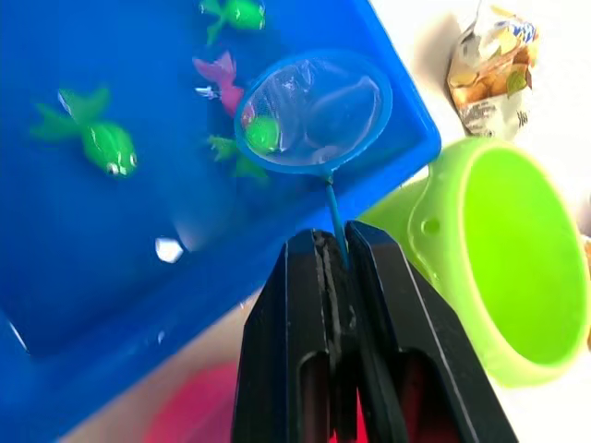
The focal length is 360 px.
| pixel (x=524, y=174)–the green fish near (x=261, y=135) distance | 0.132 m. |
| the green fish near (x=261, y=135) depth (from camera) | 0.167 m. |
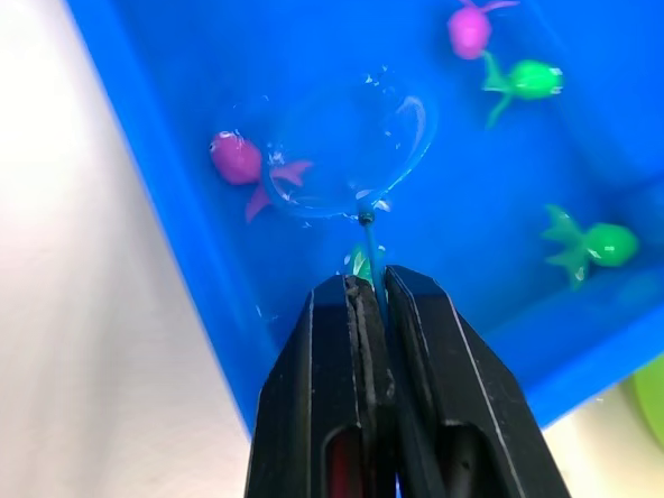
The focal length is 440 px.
| pixel (x=459, y=247)–pixel (x=275, y=139) distance | 0.084 m. |
| pixel (x=29, y=427) depth (from camera) | 0.155 m. |
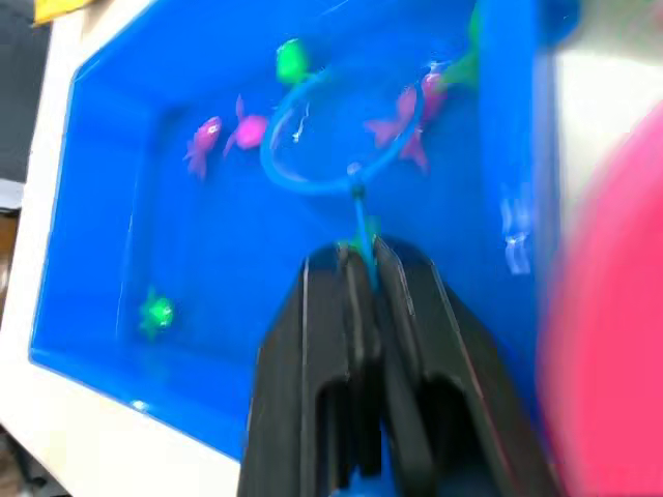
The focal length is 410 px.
| pixel (x=152, y=341)–the pink fish near (x=408, y=105) distance | 0.216 m. |
| pixel (x=358, y=93) depth (from camera) | 0.175 m. |
